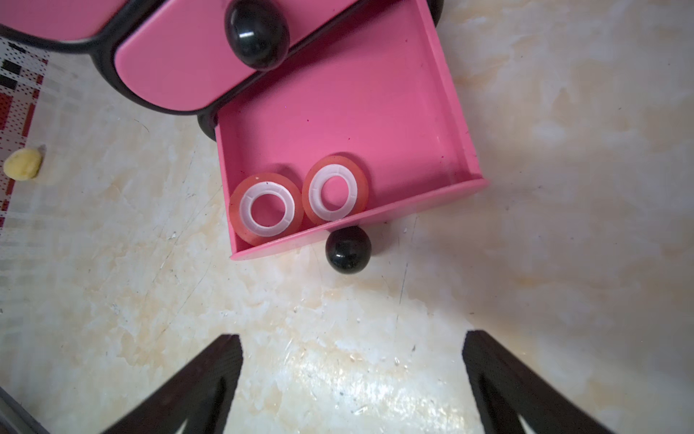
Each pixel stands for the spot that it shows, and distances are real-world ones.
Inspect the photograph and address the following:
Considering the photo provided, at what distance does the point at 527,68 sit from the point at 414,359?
0.198 m

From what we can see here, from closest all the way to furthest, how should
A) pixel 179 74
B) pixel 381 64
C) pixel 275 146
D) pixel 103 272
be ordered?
pixel 179 74 → pixel 381 64 → pixel 275 146 → pixel 103 272

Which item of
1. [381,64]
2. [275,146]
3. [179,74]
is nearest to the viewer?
[179,74]

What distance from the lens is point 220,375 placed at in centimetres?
8.6

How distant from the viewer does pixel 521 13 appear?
0.561 ft

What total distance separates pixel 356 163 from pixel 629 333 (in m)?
0.181

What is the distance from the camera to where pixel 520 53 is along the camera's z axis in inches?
6.58

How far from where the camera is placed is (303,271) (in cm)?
20.4

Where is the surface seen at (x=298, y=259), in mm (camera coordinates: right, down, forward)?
(-43, 36, 207)

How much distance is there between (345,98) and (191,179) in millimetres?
201

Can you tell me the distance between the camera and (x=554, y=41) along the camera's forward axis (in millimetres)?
161

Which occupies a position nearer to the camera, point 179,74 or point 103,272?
point 179,74

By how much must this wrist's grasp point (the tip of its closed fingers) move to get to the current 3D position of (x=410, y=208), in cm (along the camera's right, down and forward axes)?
(3.9, -5.4, 6.1)

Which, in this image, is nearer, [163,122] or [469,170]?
[469,170]

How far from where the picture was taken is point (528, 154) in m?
0.156

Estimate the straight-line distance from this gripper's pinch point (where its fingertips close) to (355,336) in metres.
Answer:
0.091

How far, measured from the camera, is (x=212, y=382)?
3.22 inches

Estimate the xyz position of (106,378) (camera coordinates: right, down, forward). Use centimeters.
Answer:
(-27.4, 17.4, 27.5)

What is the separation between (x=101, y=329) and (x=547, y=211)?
462 millimetres

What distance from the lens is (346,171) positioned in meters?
0.182

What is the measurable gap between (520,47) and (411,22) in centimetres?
7.7

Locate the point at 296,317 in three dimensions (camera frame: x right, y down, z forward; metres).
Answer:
(-0.043, 0.079, 0.200)

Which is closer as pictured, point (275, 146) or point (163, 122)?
point (275, 146)

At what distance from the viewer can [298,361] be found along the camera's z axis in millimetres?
193

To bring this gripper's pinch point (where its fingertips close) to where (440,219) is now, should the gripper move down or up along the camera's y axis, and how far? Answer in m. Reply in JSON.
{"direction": "up", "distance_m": 0.047}

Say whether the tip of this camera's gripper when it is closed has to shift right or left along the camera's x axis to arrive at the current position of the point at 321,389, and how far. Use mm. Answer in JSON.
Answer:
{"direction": "left", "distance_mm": 21}

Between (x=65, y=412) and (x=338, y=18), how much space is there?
493mm
